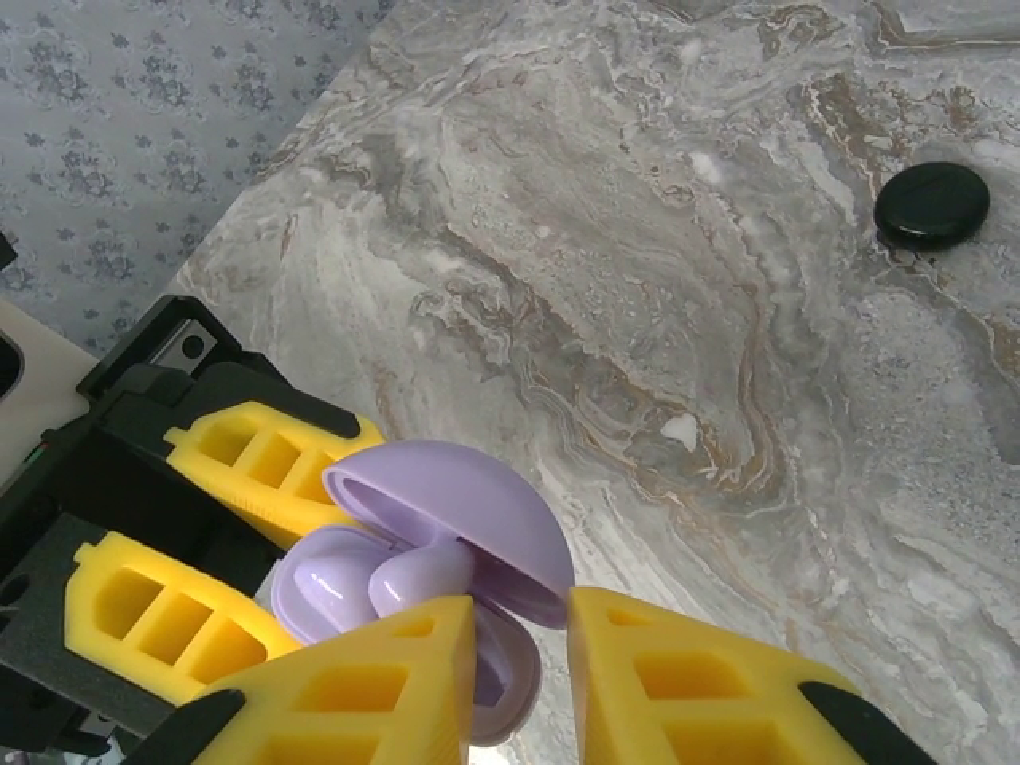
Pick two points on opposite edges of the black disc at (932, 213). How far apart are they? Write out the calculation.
True size ≈ 4.7 cm
Edges: (932, 161), (932, 251)
Size in pixels = 251 - 161 = 90 px
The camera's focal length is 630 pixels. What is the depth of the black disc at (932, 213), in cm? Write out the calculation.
Distance from the camera = focal length · true size / size in pixels = 630 · 4.7 / 90 = 32.9 cm
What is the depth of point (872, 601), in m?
0.268
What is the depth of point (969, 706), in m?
0.241
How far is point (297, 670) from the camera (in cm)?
6.8
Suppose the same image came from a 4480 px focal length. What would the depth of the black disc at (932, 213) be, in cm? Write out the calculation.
Distance from the camera = focal length · true size / size in pixels = 4480 · 4.7 / 90 = 234.0 cm
